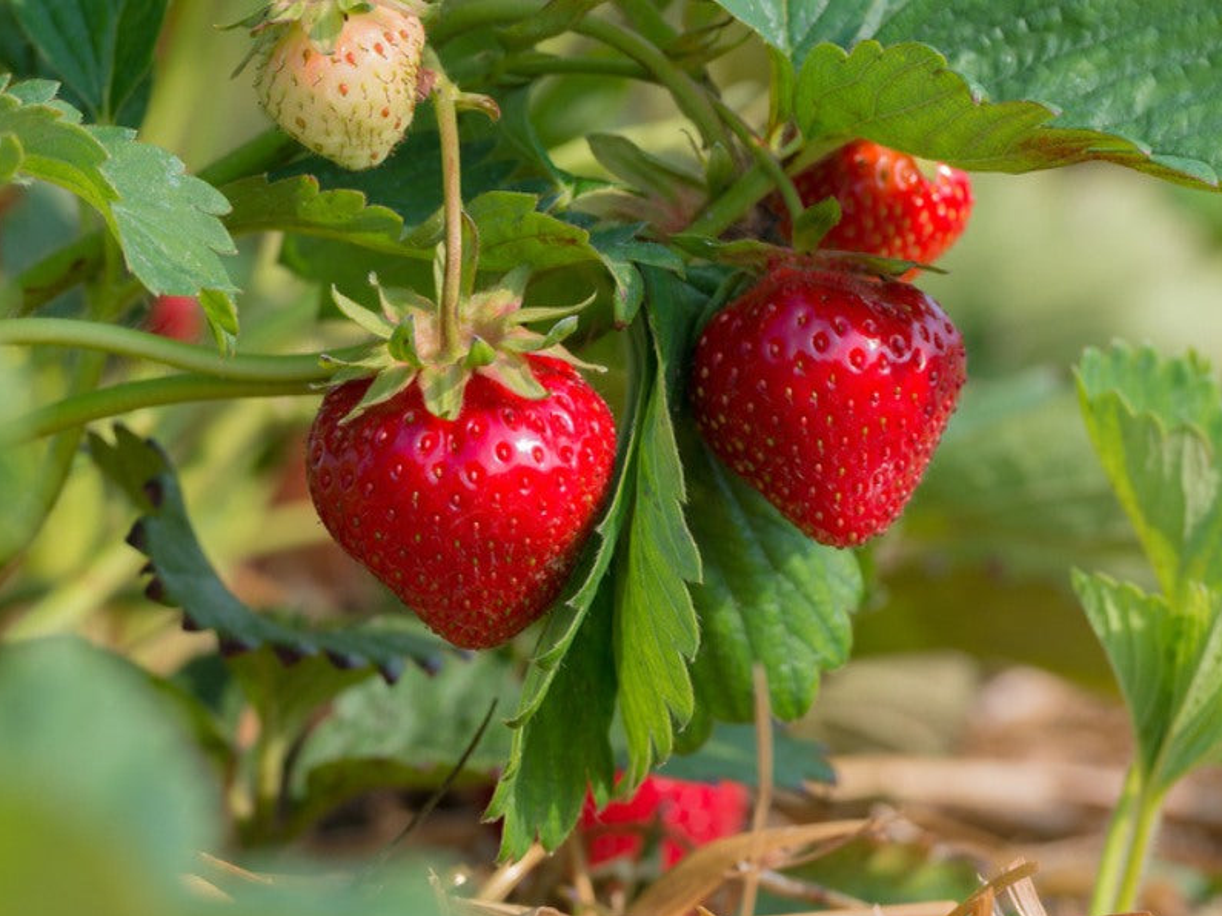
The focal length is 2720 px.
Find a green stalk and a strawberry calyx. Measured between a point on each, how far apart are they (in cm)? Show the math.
Green stalk: pixel (154, 348), depth: about 30.7 cm
Strawberry calyx: pixel (455, 360), depth: about 30.8 cm
Offset in the image plane: about 3.4 cm
Depth offset = 30.8 - 30.7 = 0.1 cm
Distance = sqrt(offset in the image plane^2 + depth offset^2) = sqrt(3.4^2 + 0.1^2) = 3.4 cm
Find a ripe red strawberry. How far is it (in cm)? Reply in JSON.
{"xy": [468, 495], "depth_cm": 30.8}
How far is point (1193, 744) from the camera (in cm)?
36.7
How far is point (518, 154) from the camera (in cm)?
33.3
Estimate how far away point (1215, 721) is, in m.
0.363
